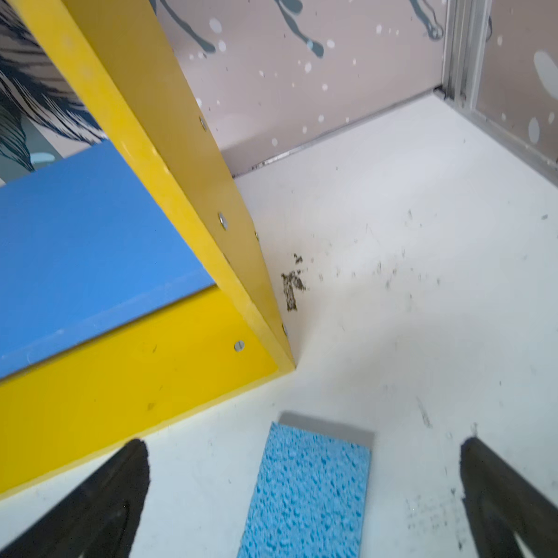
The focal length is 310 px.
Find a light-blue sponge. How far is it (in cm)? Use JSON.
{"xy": [308, 493], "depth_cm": 21.1}
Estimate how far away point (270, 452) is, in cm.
22.8
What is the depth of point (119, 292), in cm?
16.7
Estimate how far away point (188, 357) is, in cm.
29.2
